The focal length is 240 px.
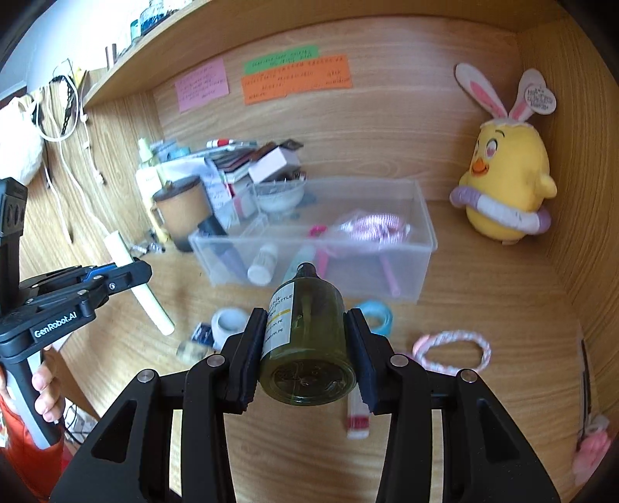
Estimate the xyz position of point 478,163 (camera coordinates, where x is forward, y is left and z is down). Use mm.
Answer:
(246, -236, -128)

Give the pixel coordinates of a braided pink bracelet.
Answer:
[453,346]

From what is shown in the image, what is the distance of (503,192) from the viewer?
20.8 cm

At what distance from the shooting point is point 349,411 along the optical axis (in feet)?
0.47

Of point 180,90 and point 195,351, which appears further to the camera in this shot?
point 180,90

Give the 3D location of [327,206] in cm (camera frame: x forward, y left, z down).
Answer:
(35.7, -3.3, -7.6)

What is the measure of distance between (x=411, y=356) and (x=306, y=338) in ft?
0.43

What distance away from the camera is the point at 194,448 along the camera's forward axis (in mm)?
39

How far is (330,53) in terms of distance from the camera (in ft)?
0.95

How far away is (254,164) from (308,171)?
0.360ft

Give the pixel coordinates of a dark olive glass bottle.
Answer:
(308, 341)

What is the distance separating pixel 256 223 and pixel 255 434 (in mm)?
307

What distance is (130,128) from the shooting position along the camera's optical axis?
0.38 m

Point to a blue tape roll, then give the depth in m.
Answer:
[381,312], 0.205 m

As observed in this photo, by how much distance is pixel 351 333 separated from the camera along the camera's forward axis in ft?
0.31

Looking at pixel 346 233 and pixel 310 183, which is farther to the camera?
pixel 310 183

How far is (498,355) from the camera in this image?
0.489 feet

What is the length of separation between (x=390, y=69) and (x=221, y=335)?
43.7 centimetres

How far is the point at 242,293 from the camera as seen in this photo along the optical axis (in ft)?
0.92

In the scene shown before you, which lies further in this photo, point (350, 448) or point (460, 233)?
point (460, 233)
